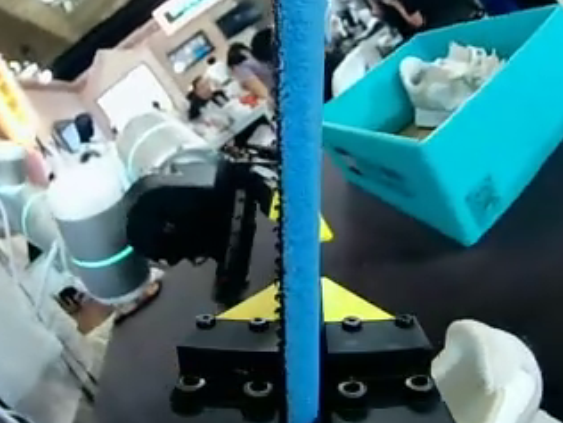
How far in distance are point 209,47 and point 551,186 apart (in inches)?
262.57

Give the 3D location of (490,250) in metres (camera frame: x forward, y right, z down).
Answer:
(0.351, 0.217, 0.049)

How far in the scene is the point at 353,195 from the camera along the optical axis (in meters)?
0.644

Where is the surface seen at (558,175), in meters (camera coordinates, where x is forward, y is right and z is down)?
(0.344, 0.315, -0.027)

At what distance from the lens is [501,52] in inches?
18.43

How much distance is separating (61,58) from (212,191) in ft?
25.466

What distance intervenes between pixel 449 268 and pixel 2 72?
582.4 centimetres

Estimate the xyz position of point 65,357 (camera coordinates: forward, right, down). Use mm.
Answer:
(919, -633, 459)

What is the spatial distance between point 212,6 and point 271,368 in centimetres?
700.5

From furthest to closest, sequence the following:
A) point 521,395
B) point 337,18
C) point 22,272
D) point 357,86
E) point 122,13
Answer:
point 122,13 → point 337,18 → point 22,272 → point 357,86 → point 521,395

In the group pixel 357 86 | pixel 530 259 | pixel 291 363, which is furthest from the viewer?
pixel 357 86

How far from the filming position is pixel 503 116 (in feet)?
1.102

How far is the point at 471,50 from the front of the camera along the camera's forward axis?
0.480 metres

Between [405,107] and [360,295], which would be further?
[405,107]

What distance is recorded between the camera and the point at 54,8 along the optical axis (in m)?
5.278

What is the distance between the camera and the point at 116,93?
6.179m

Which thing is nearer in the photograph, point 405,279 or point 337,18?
point 405,279

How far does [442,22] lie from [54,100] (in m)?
6.019

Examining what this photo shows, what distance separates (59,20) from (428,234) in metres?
7.477

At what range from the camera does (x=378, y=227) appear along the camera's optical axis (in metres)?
0.524

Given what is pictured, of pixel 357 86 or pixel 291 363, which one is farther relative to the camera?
pixel 357 86

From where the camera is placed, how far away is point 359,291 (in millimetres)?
447

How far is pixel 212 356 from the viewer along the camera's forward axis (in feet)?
0.252
